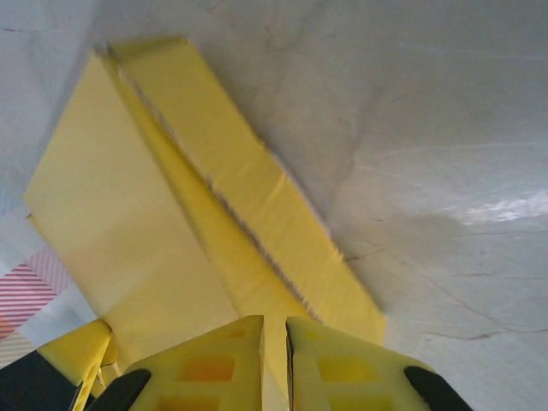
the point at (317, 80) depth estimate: 9.9 cm
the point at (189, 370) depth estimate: 7.1 cm
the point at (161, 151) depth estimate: 10.0 cm
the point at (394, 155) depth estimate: 10.0 cm
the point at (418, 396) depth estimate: 5.5 cm
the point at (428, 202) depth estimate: 10.3 cm
